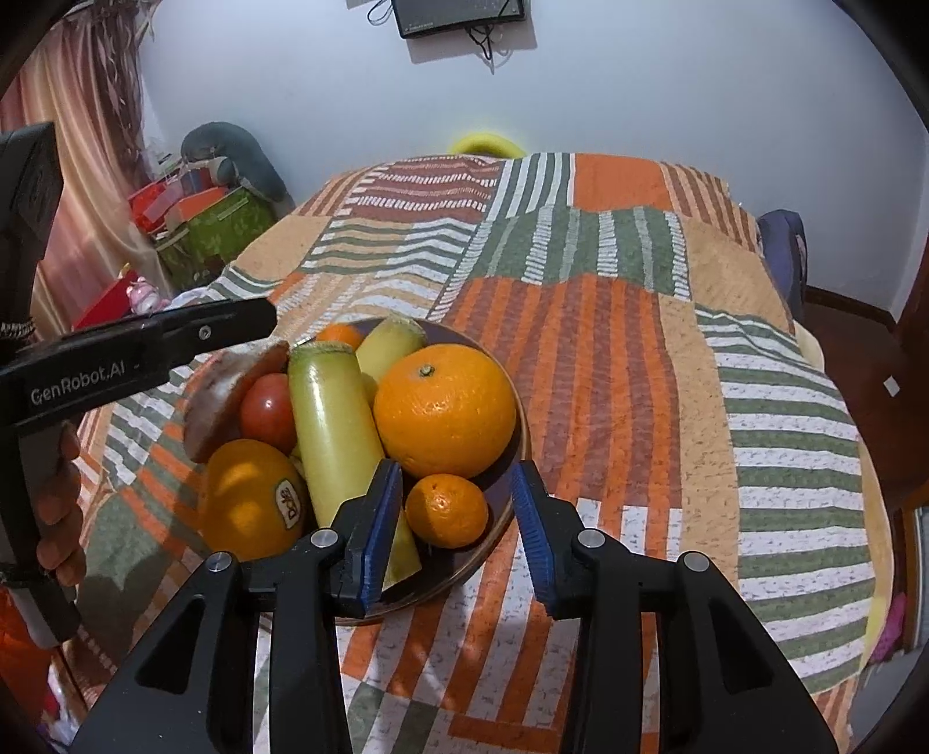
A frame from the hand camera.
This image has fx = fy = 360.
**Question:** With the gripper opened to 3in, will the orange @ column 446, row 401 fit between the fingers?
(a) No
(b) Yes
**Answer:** b

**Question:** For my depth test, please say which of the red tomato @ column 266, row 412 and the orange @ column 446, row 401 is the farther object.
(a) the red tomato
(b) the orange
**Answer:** a

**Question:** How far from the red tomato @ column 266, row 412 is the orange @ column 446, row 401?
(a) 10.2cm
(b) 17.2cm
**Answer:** a

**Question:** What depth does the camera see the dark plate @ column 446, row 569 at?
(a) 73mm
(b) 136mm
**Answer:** b

